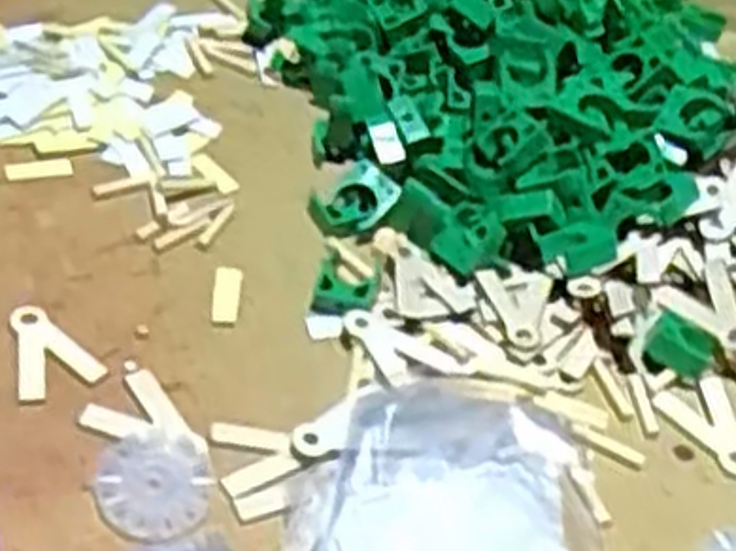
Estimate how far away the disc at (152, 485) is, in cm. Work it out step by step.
Endpoints: (91, 485), (214, 485)
Real span ≈ 4.2 cm
Span in the image = 214 − 91 = 123 px
Focal length ≈ 1250 px
Depth = focal length × real span ÷ span in the image = 1250 × 4.2 ÷ 123 = 42.7 cm
